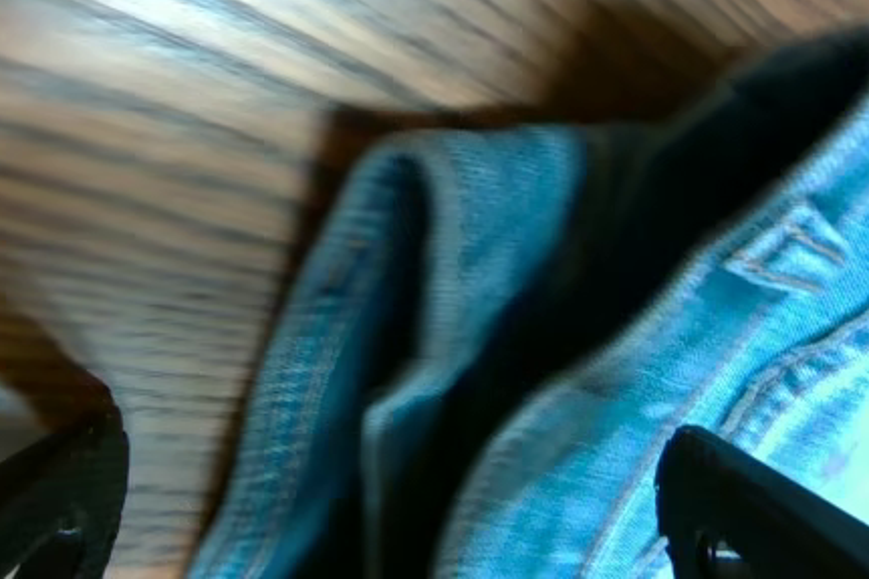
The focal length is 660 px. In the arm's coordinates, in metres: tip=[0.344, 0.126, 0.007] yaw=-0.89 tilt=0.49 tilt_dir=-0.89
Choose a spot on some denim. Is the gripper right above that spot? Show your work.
Denim: at (745, 269)
Spot straight below the gripper: (357, 403)
Gap right in the image ~ 0.043 m
Gap up in the image ~ 0.028 m
Image right, in the arm's axes = (cos(yaw), sin(yaw)) = (cos(-0.89), sin(-0.89)) = (0.629, -0.777)
Image up, in the arm's axes = (-sin(yaw), cos(yaw)) = (0.777, 0.629)
Move = gap right * image right + gap up * image up = 0.043 * (0.629, -0.777) + 0.028 * (0.777, 0.629) = (0.049, -0.016) m
Goal = tip + move = (0.344, 0.126) + (0.049, -0.016) = (0.393, 0.110) m
Distance to move = sqrt(0.049**2 + (-0.016)**2) = 0.052 m
Lined up (within 0.02 m)? 0.052 >= 0.02, so no
